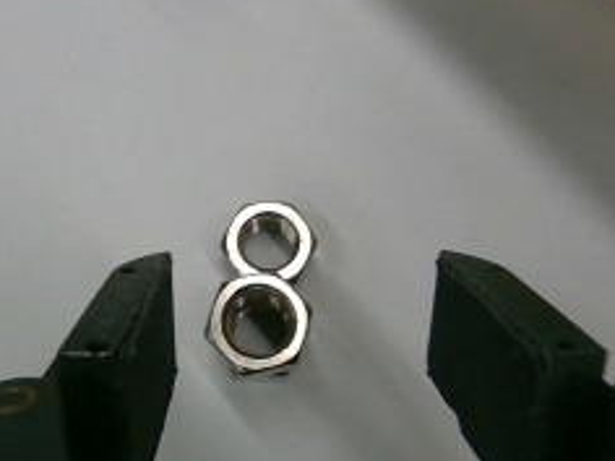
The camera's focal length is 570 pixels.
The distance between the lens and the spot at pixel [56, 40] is 0.164 m.
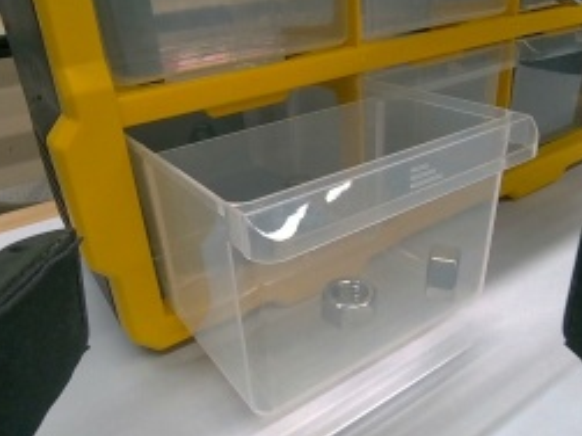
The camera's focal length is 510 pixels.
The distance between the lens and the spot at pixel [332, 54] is 0.231 m.
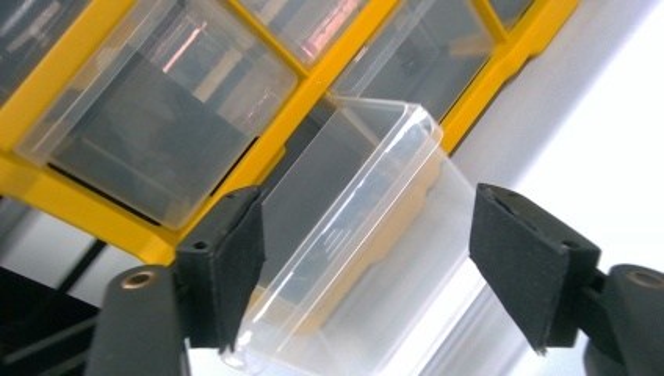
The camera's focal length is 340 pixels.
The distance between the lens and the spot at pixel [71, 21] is 0.156 m.
